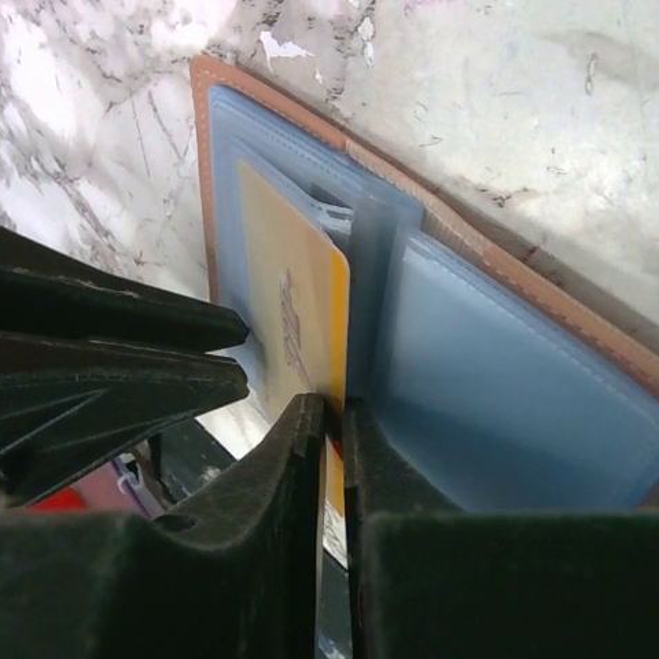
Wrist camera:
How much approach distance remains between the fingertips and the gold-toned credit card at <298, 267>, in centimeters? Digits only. 2.5
